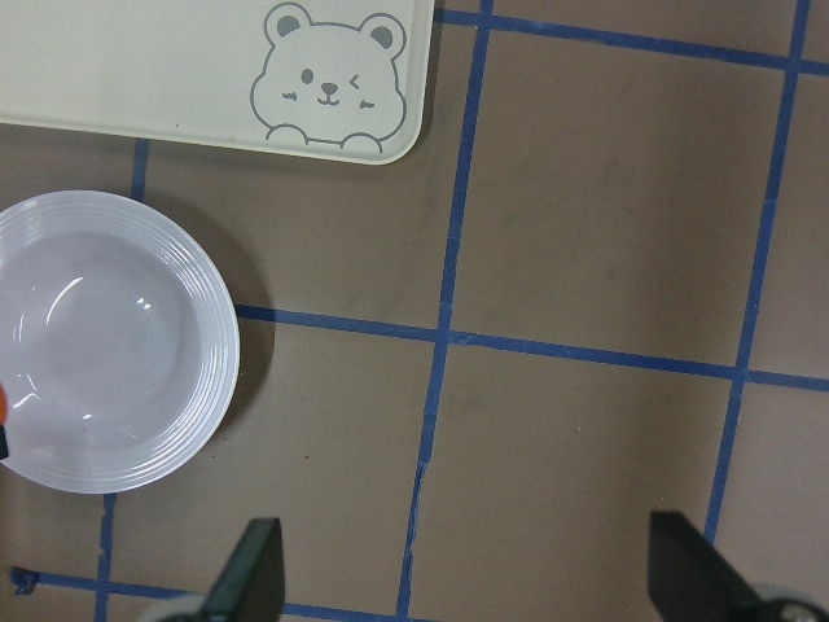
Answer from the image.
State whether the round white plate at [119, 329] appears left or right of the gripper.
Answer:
left
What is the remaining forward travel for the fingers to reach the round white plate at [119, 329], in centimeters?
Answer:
30.5
